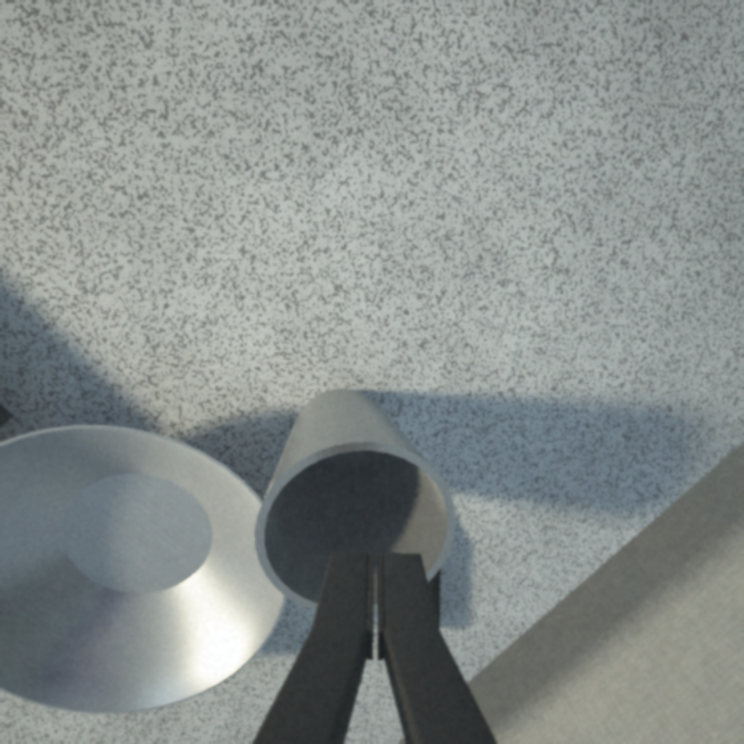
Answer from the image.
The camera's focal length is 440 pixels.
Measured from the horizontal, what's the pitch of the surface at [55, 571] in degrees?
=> 34°
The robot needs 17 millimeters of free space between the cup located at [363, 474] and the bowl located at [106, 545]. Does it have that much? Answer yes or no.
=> No
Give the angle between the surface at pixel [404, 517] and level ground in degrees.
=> 83°
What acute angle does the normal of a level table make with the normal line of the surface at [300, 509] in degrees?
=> 82°
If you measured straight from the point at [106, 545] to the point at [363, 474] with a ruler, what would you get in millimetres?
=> 132 millimeters
